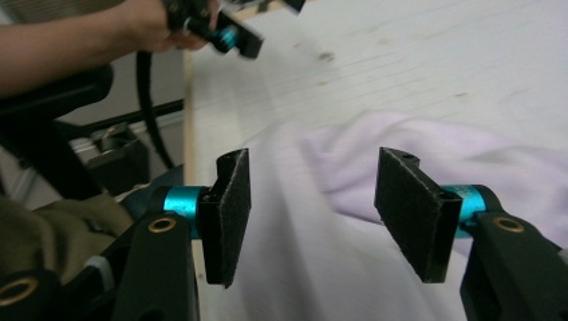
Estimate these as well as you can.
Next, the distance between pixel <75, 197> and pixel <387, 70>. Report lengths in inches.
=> 18.3
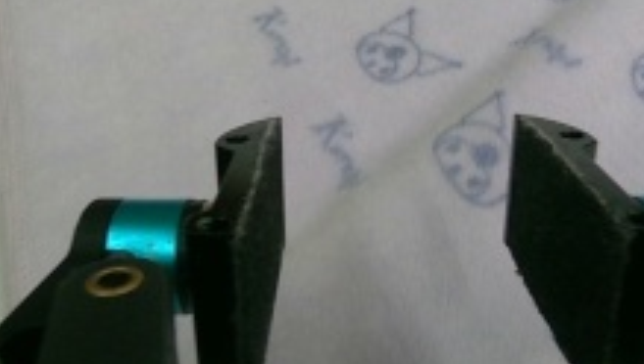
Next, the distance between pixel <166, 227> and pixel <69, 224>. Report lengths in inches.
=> 3.9
